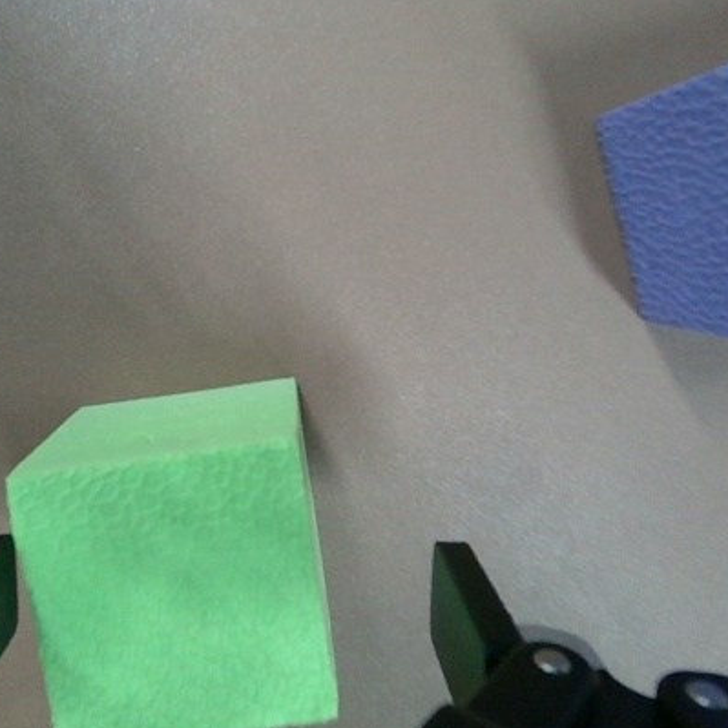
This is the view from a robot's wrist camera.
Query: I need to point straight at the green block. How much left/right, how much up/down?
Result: Move the gripper 1.0 centimetres left and 2.3 centimetres up.
